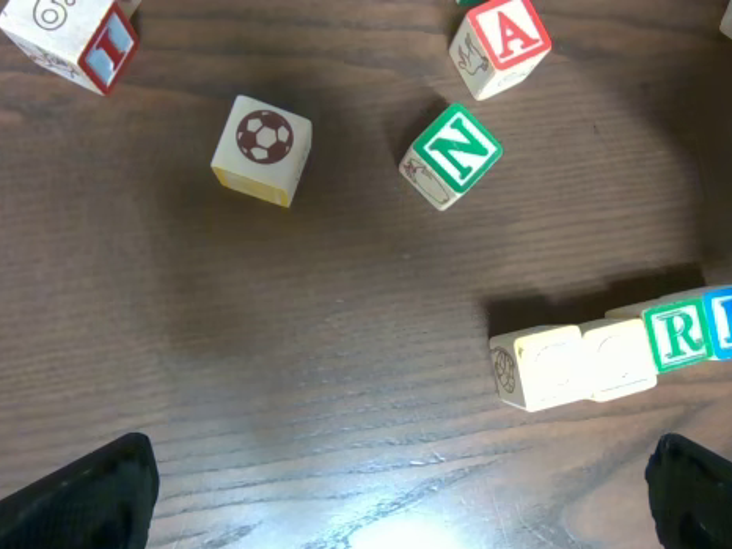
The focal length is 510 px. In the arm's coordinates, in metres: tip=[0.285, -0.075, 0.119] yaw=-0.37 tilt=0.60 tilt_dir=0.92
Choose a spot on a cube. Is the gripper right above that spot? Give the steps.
Cube: pixel (263, 150)
Where the gripper would land: (339, 396)
Gap right in the image ~ -0.033 m
Gap up in the image ~ 0.094 m
Image right, in the arm's axes = (cos(yaw), sin(yaw)) = (cos(-0.37), sin(-0.37)) = (0.932, -0.362)
Image up, in the arm's axes = (-sin(yaw), cos(yaw)) = (0.362, 0.932)
Move = gap right * image right + gap up * image up = -0.033 * (0.932, -0.362) + 0.094 * (0.362, 0.932) = (0.003, 0.100) m
Goal = tip + move = (0.285, -0.075) + (0.003, 0.100) = (0.288, 0.025) m
Distance to move = sqrt(0.003**2 + 0.100**2) = 0.100 m
Lined up (within 0.02 m)? 0.100 >= 0.02, so no
